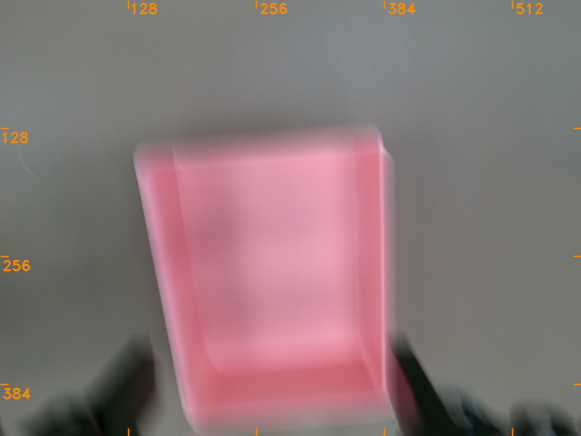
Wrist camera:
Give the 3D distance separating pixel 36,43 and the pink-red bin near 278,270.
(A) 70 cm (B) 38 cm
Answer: B
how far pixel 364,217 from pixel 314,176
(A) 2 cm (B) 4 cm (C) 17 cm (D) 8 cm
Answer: D
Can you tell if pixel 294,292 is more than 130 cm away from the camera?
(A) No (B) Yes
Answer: A
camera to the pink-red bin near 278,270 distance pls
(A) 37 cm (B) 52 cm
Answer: B
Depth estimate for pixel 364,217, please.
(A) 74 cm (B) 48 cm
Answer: B
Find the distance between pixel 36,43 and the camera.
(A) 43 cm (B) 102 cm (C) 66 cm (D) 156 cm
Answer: A
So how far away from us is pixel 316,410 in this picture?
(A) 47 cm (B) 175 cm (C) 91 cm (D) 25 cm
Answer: A
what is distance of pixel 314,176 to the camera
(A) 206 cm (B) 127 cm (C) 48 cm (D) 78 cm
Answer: C
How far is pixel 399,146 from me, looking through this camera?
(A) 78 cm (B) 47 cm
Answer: B
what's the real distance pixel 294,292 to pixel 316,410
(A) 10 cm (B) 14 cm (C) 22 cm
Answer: B
